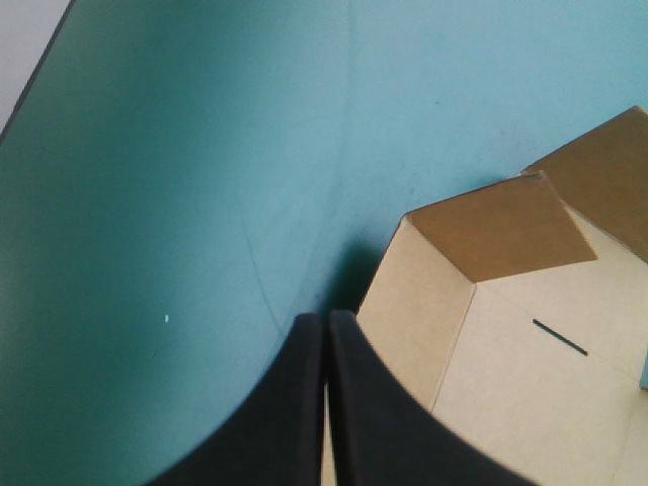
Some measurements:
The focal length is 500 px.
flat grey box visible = no
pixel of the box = (486, 228)
